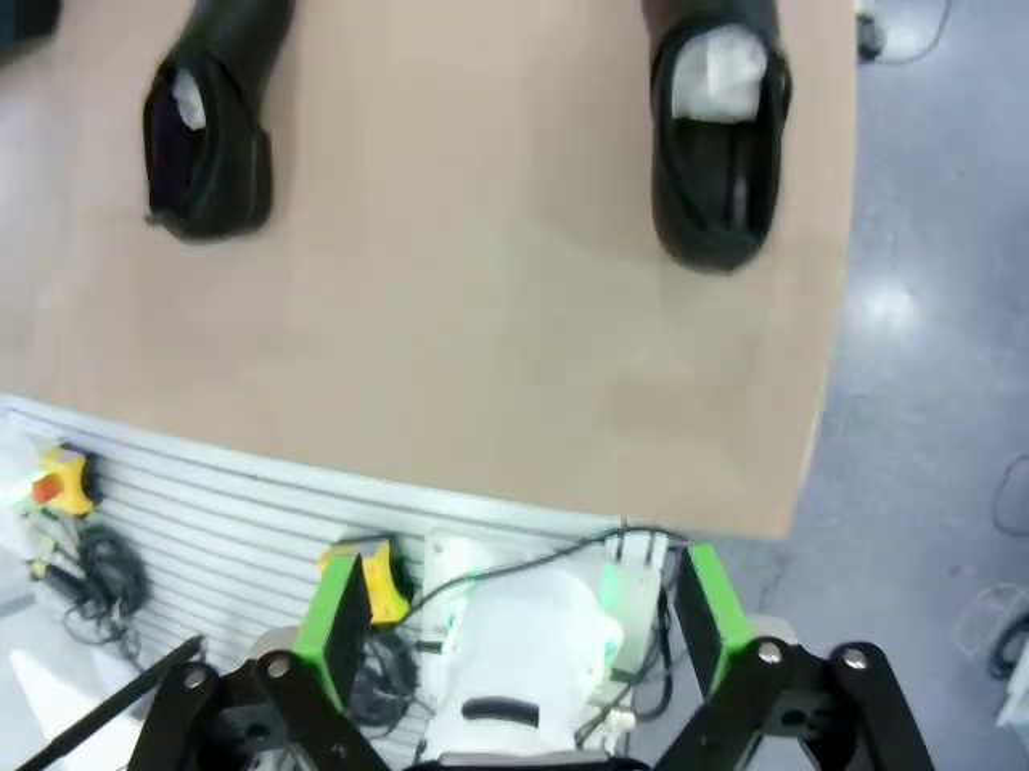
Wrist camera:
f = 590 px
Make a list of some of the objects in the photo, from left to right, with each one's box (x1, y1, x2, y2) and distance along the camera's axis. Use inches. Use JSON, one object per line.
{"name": "black leather shoe", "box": [143, 0, 294, 239], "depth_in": 11.9}
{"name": "crumpled white paper", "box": [172, 69, 206, 130], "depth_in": 12.8}
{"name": "black leather shoe", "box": [643, 0, 791, 271], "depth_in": 12.1}
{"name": "crumpled white paper", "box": [672, 24, 767, 124], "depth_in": 10.2}

